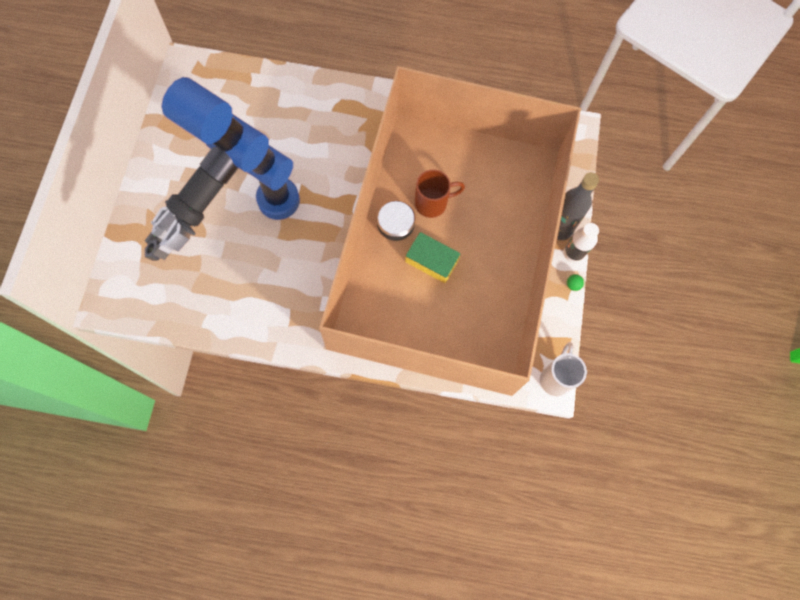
Prompt: Tell me the distance from the viewpoint to the sponge @ (432, 257).
Response: 142 centimeters

Prompt: Which one is farther, camera-wise: pixel (9, 88) or the mug @ (564, 372)?
Response: pixel (9, 88)

Prompt: What's the depth to pixel (521, 319)?
Response: 143 centimeters

Prompt: How far off is the can @ (395, 220) from whoever took this picture?
Response: 145 centimeters

Prompt: What's the z-distance of pixel (30, 23) from the camera?
Response: 258 centimeters

